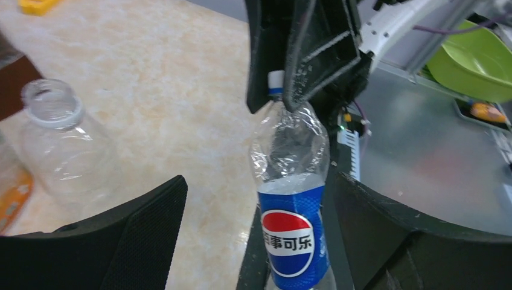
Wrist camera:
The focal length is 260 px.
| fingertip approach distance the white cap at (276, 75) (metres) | 0.089 |
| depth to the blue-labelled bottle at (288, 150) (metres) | 0.195 |
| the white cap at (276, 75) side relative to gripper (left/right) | right |
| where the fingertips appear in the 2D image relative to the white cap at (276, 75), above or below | below |
